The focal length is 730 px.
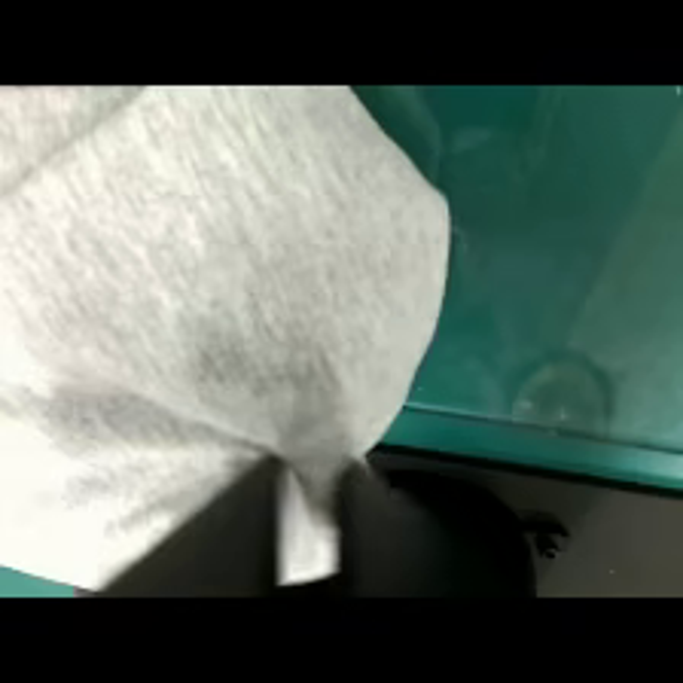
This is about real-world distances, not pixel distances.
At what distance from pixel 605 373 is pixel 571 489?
0.201ft

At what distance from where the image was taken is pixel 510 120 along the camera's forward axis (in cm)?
20.0

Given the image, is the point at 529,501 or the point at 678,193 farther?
the point at 529,501

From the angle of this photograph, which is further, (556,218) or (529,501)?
(529,501)

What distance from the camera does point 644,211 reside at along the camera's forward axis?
211 millimetres

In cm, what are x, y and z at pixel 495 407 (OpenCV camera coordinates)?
(6.5, 2.0, 26.7)

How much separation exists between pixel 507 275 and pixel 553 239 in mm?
18

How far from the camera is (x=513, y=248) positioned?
0.736 ft

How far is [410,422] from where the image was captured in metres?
0.277

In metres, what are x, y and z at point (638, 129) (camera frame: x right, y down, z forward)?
(0.086, -0.060, 0.197)

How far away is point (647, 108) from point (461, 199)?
0.054 m

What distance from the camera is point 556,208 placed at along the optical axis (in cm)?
21.4

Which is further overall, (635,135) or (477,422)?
(477,422)

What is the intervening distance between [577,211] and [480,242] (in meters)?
0.029

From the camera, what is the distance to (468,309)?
9.49 inches

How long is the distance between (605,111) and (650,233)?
42 millimetres

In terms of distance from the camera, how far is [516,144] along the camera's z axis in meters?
0.204

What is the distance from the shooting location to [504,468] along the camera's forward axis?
287 mm

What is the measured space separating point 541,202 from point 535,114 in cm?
2.7

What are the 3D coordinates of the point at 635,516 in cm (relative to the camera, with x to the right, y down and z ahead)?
(12.8, 6.6, 29.6)

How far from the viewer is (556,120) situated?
0.650 ft
